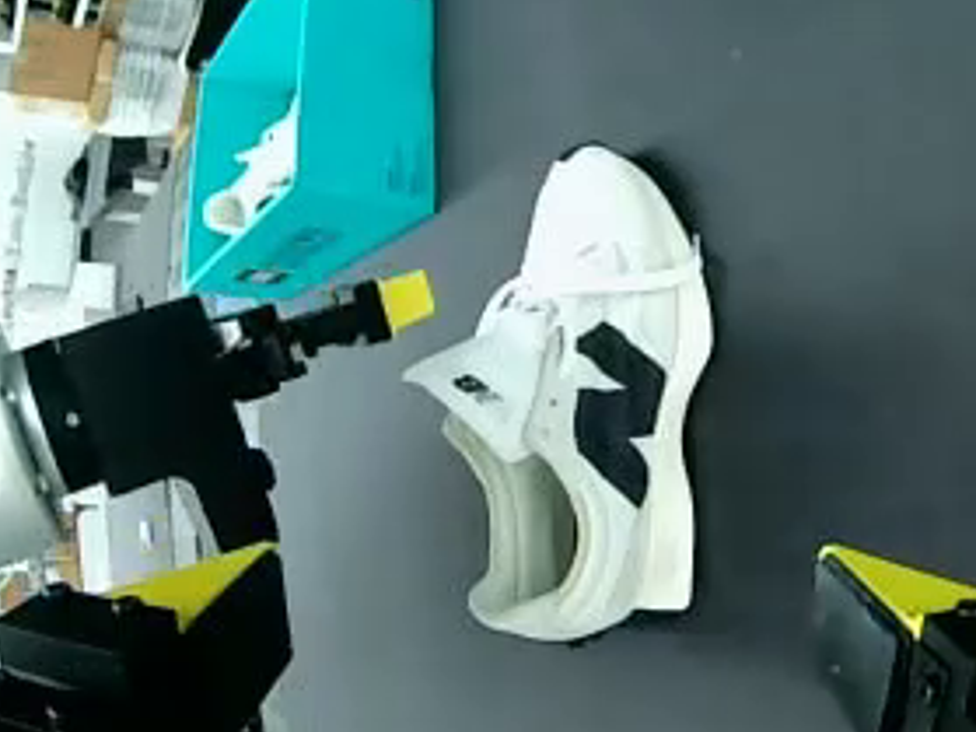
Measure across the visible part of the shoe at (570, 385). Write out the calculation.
Real span ≈ 22.6 cm
Endpoints: (529, 231), (631, 610)
Apparent span = sqrt((631 - 529)^2 + (610 - 231)^2) = 392 px
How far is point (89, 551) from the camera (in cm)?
360.4
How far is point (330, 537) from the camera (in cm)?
76.4
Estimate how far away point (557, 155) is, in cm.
53.2
